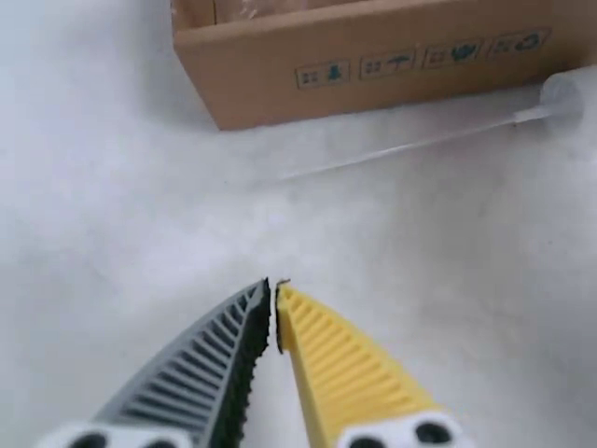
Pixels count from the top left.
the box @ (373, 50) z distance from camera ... 17 centimetres
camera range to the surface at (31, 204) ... 23 centimetres
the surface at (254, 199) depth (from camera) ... 21 centimetres
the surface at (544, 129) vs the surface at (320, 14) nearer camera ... the surface at (320, 14)
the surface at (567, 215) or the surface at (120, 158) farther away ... the surface at (120, 158)
